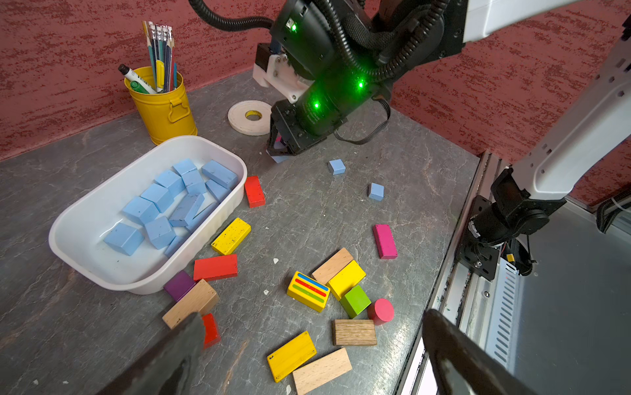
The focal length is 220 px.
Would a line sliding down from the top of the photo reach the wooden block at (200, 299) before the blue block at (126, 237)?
no
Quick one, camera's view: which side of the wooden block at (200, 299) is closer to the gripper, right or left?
right
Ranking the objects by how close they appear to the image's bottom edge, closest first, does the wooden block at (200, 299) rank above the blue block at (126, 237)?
yes
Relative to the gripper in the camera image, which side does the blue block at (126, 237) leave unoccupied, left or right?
right
